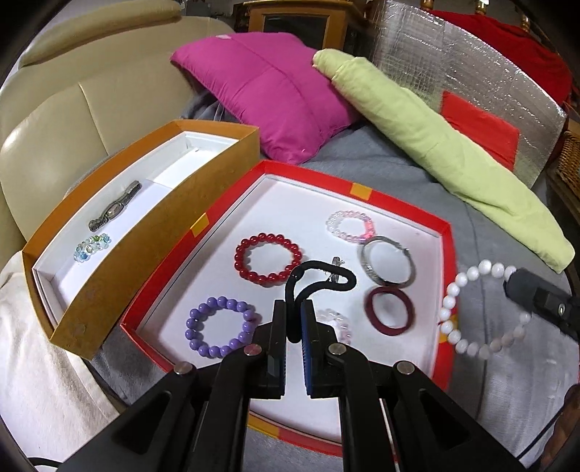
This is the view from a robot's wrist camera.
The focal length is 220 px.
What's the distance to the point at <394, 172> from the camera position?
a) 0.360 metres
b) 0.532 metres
a
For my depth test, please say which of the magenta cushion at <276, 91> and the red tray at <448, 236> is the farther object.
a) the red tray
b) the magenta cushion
b
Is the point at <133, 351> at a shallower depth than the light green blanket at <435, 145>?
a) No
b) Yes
b
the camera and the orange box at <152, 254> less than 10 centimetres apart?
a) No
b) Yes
a
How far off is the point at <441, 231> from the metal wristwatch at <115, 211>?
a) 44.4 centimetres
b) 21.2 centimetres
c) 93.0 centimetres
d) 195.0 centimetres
a
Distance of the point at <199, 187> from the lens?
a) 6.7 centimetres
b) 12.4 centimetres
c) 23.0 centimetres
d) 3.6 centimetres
c
